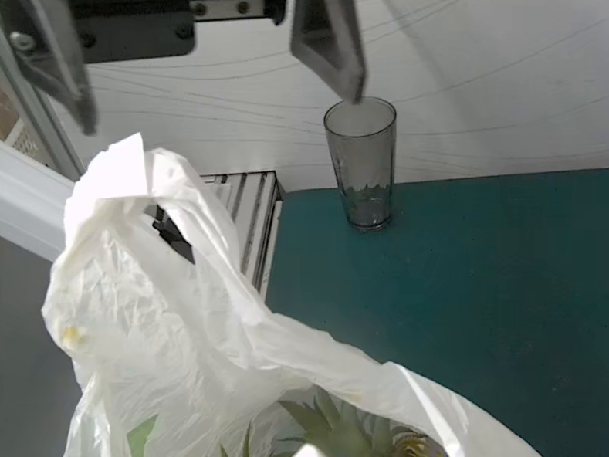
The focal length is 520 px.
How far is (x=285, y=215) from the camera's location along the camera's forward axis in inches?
28.85

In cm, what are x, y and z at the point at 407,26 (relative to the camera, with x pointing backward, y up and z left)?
(-63.8, 22.6, -12.8)

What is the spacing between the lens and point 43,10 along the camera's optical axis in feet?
0.528

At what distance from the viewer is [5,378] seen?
1.910 feet

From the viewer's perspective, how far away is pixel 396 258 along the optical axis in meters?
0.642

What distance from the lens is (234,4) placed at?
22.9 cm

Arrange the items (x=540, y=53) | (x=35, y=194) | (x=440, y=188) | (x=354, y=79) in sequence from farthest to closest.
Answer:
(x=440, y=188)
(x=540, y=53)
(x=35, y=194)
(x=354, y=79)

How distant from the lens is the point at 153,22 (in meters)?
0.216

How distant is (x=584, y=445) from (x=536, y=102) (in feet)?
1.356

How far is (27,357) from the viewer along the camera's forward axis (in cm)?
59.9

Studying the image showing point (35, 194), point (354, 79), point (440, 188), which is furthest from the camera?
point (440, 188)

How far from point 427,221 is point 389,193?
0.214 feet

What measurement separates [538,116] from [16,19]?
0.656m

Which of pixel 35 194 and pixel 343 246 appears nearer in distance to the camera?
pixel 35 194

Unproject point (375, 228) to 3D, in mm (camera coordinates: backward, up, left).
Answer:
(-682, -1, -97)

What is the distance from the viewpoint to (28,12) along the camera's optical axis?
0.553 ft

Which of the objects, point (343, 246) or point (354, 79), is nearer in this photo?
point (354, 79)

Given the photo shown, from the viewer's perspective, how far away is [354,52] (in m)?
0.208

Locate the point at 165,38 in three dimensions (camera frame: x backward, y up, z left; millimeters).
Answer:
(-219, 70, 55)

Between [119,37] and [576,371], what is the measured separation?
1.593 ft

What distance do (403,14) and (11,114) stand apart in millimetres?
576

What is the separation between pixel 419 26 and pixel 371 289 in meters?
0.303

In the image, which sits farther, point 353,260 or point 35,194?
point 353,260
